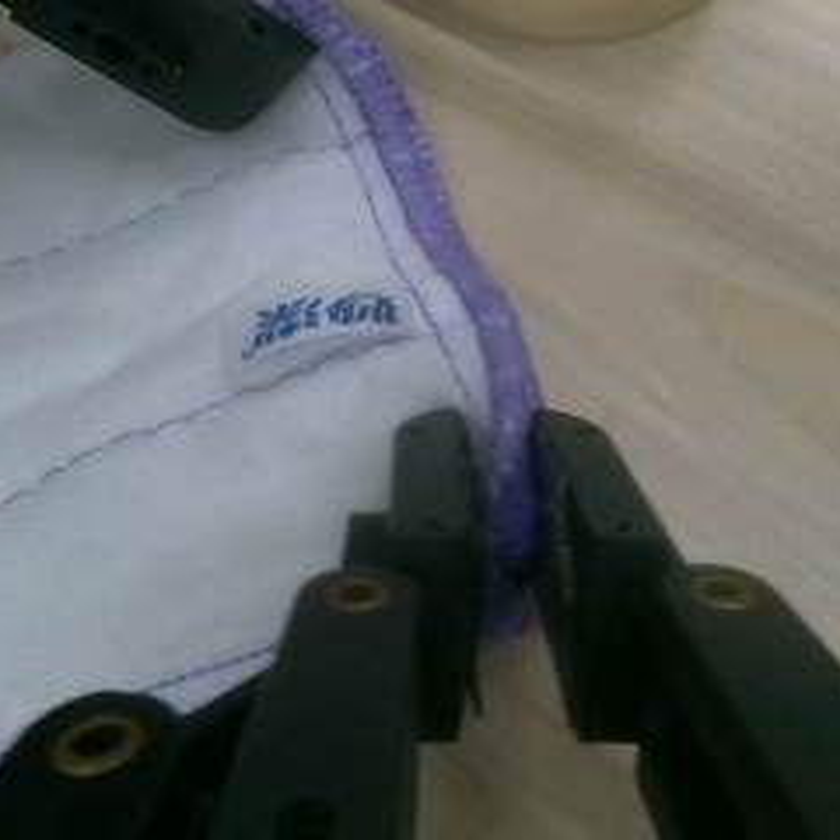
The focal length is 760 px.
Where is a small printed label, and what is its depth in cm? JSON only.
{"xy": [285, 330], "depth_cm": 10.4}
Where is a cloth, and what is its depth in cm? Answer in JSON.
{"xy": [75, 323], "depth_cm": 11.7}
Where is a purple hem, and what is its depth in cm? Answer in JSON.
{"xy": [348, 47], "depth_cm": 12.8}
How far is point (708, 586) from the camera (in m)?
0.07
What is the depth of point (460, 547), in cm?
7.1
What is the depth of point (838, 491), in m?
0.12
